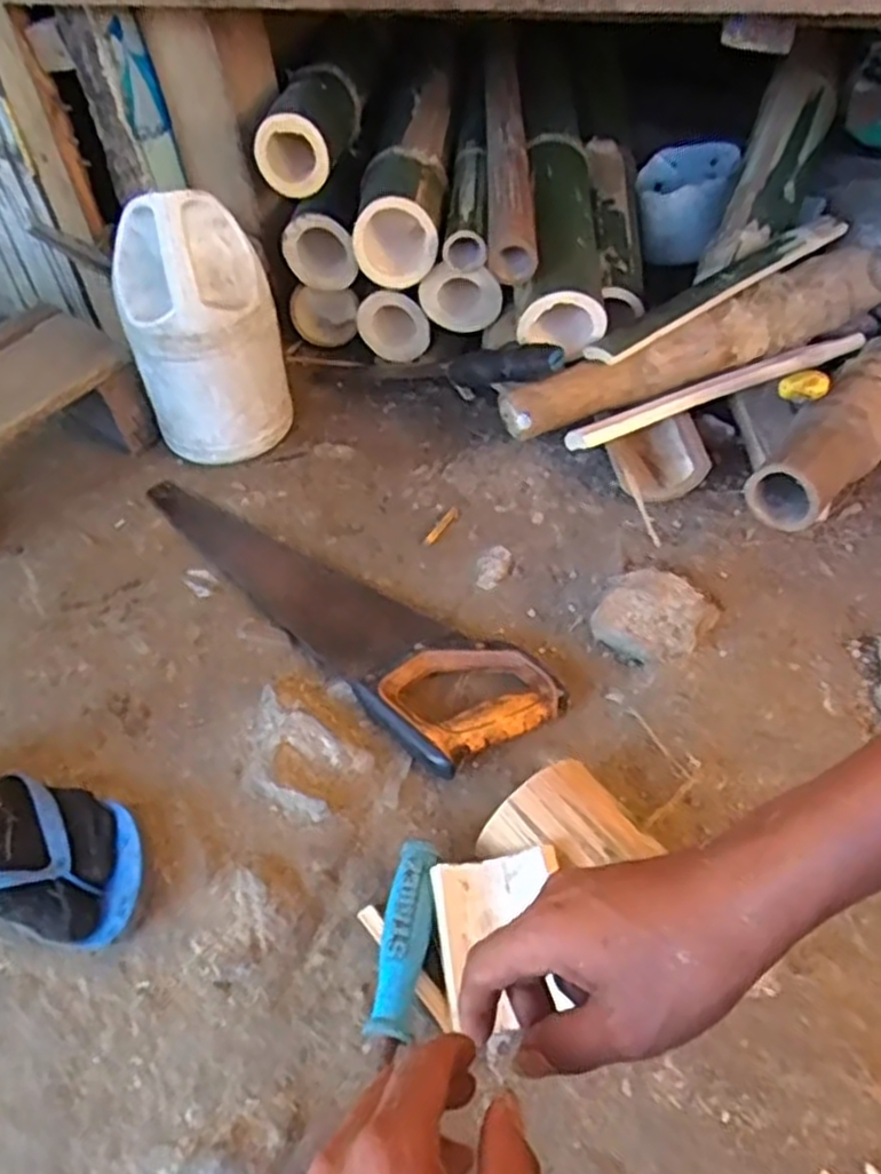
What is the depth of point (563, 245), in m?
0.871
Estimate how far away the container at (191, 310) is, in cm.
87.8
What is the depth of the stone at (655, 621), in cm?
71.8
